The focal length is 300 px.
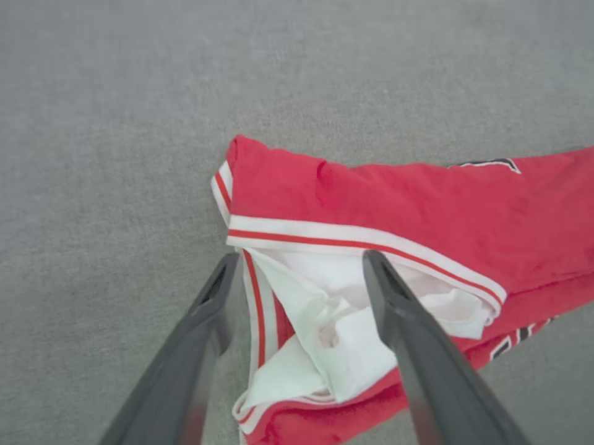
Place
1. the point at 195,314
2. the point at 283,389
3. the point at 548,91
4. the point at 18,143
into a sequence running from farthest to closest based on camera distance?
1. the point at 548,91
2. the point at 18,143
3. the point at 283,389
4. the point at 195,314

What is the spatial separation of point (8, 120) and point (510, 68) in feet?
1.263

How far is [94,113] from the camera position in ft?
0.655

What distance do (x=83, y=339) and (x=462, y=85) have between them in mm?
314

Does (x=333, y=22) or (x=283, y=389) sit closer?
(x=283, y=389)

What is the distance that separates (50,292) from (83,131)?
0.101 meters

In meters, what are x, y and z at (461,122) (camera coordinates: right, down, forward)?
(0.127, -0.078, 0.229)

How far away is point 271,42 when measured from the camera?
0.750 ft

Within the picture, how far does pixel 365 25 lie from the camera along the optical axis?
245 millimetres

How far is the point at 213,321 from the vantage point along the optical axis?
7.7 centimetres

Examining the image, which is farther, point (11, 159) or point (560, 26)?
point (560, 26)

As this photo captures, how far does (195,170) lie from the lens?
196mm

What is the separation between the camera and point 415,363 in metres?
0.068

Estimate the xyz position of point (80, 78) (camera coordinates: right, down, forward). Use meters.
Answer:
(-0.149, -0.099, 0.206)

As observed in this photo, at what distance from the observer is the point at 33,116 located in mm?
196

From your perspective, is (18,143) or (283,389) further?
(18,143)

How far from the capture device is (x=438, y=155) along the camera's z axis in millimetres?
218

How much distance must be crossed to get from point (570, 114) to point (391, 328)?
300 millimetres

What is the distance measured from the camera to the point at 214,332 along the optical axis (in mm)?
77

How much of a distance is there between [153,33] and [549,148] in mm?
323

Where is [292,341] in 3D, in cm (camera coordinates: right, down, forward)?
(-0.2, 6.0, 15.7)

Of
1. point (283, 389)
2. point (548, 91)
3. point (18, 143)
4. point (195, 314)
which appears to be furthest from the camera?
point (548, 91)

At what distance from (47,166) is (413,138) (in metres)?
0.243
